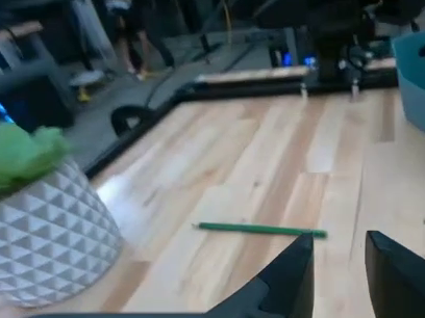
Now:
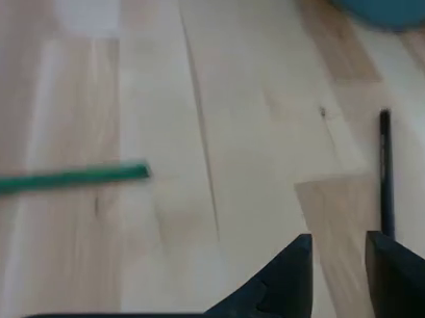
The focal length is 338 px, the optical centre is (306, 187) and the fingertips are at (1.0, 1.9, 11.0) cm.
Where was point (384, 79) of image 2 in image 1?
out of view
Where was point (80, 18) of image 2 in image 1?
[315, 164]
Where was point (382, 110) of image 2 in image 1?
out of view
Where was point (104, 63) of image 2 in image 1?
[320, 186]
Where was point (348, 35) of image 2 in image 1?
out of view
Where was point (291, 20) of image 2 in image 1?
out of view
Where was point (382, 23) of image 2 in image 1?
out of view
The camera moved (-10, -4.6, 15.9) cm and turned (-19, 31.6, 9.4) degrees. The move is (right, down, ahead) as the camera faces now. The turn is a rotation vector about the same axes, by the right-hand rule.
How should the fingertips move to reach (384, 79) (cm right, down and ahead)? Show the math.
In image 1: out of view, so can't triangulate
Depth by eye ~ 25.2 cm
Right of the camera = (x - centre x) * depth / focal length = (384 - 306) * 25.2 / 338 = 5.8 cm
Down from the camera = (y - centre y) * depth / focal length = (79 - 187) * 25.2 / 338 = -8.1 cm
Offset = (right, down, depth) - fingertips = (5.8, -8.1, 25.2) - (1.0, 1.9, 11.0) = (4.8, -10.0, 14.2) cm
Between the fingers? no
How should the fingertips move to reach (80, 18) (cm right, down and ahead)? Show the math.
In image 1: (315, 164)
Lens distortion: small, but there's too little parallax to triangulate reliably
Depth by eye ~ 24.5 cm
Right of the camera ~ -16.6 cm
Down from the camera ~ -12.5 cm
Offset = (right, down, depth) - fingertips = (-16.6, -12.5, 24.5) - (1.0, 1.9, 11.0) = (-17.6, -14.4, 13.5) cm
Between the fingers? no
